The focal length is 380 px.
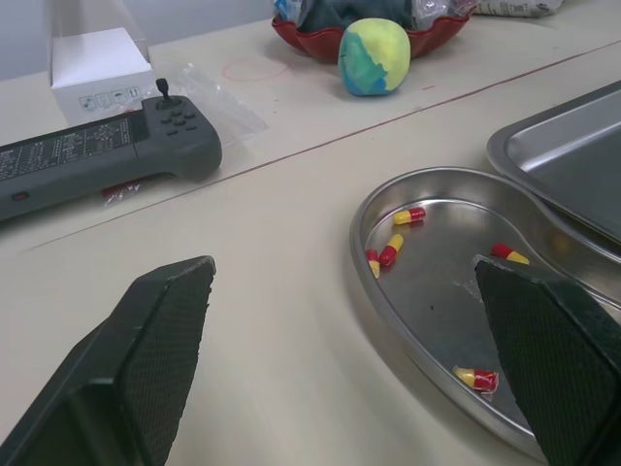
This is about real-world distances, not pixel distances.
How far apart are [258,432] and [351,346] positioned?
2.10 inches

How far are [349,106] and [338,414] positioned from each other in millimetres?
286

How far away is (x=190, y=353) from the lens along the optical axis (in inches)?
3.31

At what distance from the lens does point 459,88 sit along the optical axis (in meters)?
0.370

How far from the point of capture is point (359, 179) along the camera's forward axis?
271mm

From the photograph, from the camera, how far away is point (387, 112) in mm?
344

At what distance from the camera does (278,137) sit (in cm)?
32.7

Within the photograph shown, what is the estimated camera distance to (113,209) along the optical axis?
10.71 inches

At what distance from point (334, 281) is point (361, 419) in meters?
0.073

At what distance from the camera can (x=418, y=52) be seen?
423 mm

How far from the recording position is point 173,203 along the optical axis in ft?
0.891

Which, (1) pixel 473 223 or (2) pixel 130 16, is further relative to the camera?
(2) pixel 130 16

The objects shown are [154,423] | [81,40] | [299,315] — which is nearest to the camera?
[154,423]

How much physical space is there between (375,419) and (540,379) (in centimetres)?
8.8

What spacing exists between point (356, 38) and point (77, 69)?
0.238 meters

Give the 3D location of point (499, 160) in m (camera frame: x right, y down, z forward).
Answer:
(0.120, -0.049, 0.242)

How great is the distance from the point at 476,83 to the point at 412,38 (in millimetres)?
81

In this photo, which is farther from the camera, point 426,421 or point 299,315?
point 299,315

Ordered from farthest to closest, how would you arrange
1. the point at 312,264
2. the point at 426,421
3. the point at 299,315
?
the point at 312,264 > the point at 299,315 > the point at 426,421

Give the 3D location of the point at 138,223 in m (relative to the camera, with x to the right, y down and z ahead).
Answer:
(-0.118, -0.009, 0.257)

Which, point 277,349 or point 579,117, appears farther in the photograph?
point 579,117

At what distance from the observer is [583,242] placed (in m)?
0.186

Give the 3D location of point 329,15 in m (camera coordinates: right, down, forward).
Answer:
(0.017, -0.230, 0.389)
